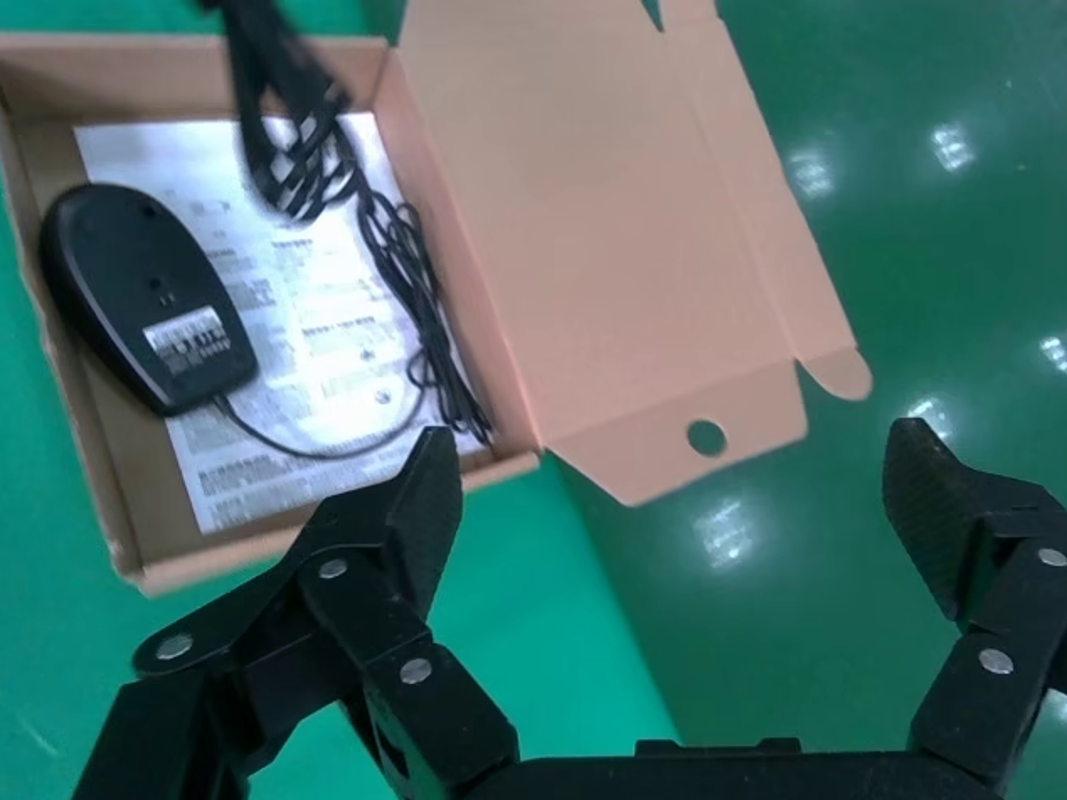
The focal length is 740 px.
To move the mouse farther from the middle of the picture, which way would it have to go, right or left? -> left
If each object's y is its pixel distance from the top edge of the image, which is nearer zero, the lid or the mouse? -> the mouse
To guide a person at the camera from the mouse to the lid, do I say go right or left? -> right
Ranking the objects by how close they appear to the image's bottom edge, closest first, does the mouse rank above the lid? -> no
